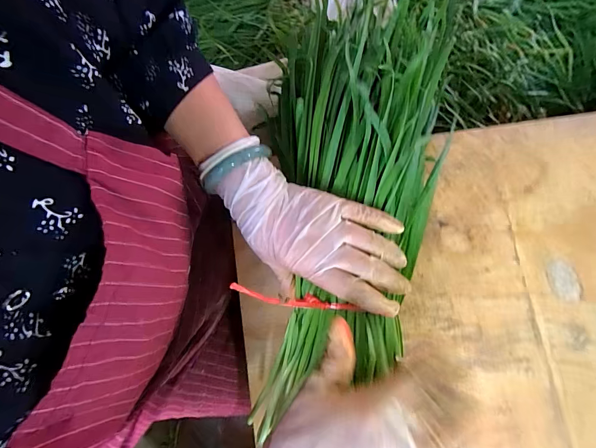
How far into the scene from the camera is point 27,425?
181mm

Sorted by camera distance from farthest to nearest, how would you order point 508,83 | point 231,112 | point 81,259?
1. point 508,83
2. point 231,112
3. point 81,259

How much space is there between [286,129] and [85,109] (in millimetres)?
198

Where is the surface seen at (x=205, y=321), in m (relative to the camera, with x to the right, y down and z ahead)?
(-0.100, 0.103, 0.376)

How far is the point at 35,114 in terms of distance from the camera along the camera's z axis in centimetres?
17.2

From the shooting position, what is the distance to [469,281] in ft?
1.220

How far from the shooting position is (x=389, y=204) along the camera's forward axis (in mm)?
293

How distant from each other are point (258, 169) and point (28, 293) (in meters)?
0.171

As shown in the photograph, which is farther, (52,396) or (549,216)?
(549,216)

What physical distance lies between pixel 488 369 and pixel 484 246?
12.6 cm

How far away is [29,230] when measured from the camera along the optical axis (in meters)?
0.180

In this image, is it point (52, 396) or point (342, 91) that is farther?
point (342, 91)

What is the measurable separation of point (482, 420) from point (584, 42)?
2.722ft

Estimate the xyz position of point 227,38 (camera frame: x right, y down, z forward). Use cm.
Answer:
(-16.7, -44.2, 77.1)

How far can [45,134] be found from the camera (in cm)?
17.8

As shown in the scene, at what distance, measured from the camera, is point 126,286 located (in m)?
0.206

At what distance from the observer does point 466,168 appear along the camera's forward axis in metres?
0.389

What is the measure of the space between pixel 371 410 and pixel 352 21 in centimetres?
39.4

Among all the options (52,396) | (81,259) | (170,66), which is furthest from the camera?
(170,66)

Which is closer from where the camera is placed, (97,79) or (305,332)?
(97,79)

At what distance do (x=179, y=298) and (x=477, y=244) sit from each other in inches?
12.33

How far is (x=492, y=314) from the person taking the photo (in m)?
0.369

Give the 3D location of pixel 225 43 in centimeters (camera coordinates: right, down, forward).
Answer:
(-17.2, -43.2, 77.3)
